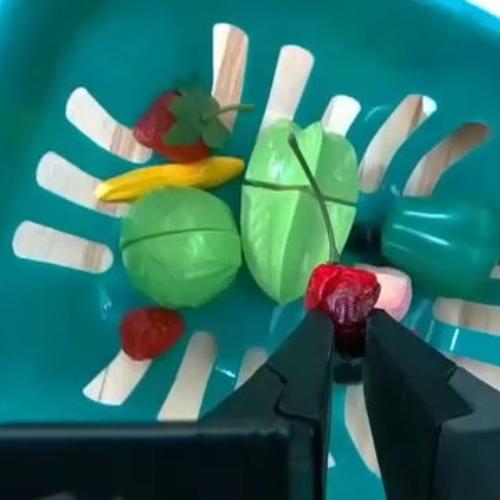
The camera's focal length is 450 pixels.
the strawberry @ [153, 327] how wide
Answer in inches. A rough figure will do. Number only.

1

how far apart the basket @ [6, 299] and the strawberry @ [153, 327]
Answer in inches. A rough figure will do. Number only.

2

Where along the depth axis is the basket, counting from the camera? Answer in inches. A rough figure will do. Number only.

6

